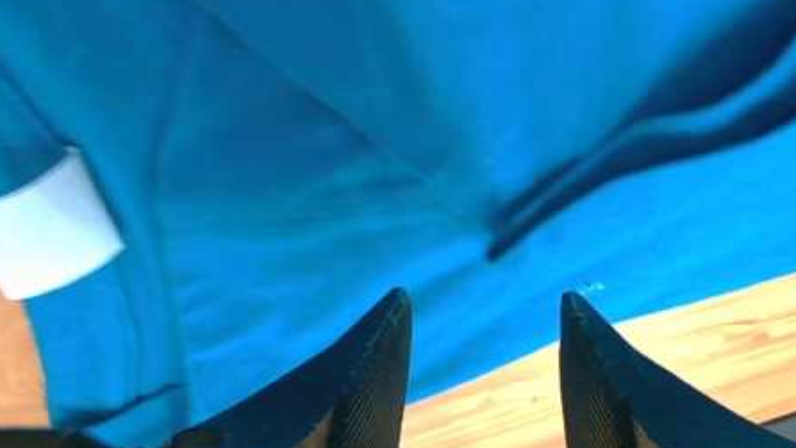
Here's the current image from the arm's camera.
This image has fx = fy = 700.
The horizontal direction the white label must move in the image to reach the teal cloth seen at (486, 49) is right.
The vertical direction in the picture that takes the teal cloth seen at (486, 49) to the white label is down.
